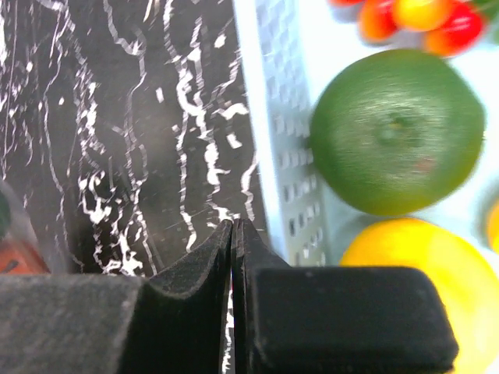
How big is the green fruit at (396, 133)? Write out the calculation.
Real size ~ 6.9 cm
Opposite edges: (344, 69), (447, 195)
Size in the image = sqrt((447 - 344)**2 + (195 - 69)**2) = 163 px
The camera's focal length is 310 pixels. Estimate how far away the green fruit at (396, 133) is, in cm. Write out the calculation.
Depth = focal length * real size / size in the image = 310 * 6.9 / 163 = 13.1 cm
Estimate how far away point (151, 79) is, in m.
0.229
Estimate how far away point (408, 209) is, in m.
0.134
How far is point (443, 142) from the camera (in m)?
0.117
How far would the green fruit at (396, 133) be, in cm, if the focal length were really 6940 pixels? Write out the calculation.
Depth = focal length * real size / size in the image = 6940 * 6.9 / 163 = 293.8 cm
